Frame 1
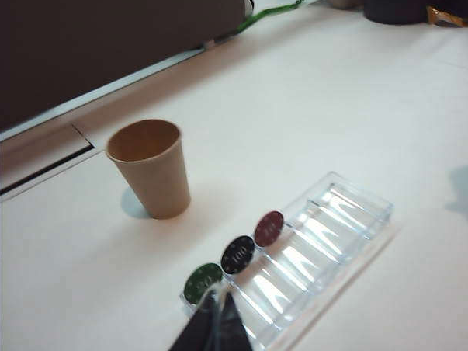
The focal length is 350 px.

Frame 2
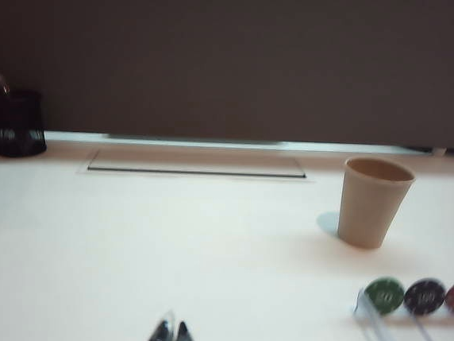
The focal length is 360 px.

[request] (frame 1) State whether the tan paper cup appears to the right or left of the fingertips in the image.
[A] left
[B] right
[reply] A
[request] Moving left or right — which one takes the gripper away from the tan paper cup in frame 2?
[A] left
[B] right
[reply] A
